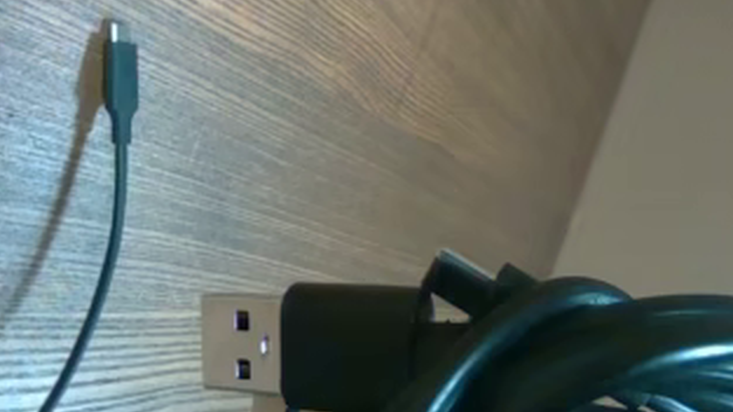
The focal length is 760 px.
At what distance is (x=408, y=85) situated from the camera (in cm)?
44.4

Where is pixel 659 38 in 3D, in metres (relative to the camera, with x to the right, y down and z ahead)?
(0.326, -0.186, 0.845)

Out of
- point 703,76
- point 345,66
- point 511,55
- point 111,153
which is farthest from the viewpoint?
point 703,76

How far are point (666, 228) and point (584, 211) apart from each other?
89 millimetres

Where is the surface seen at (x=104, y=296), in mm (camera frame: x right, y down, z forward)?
(-100, 35, 292)

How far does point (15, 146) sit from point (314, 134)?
0.162m

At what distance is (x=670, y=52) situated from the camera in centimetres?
83.9

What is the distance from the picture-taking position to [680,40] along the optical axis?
32.96 inches

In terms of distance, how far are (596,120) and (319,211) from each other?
49.3 cm

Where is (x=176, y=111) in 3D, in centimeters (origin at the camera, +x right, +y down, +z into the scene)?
(-7.3, -3.6, 29.6)

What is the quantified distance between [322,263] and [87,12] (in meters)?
0.209

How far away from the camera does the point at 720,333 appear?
84 mm

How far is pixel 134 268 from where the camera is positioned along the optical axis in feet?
0.995

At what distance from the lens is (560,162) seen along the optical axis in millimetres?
749

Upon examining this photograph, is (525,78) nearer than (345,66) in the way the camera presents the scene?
No

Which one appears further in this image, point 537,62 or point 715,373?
point 537,62

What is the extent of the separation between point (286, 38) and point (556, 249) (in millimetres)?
568

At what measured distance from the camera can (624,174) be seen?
84.2 centimetres

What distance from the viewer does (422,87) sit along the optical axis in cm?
45.8

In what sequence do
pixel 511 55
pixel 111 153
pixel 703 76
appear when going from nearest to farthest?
pixel 111 153, pixel 511 55, pixel 703 76

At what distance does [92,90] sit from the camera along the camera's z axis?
0.261 m

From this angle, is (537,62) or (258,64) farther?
(537,62)
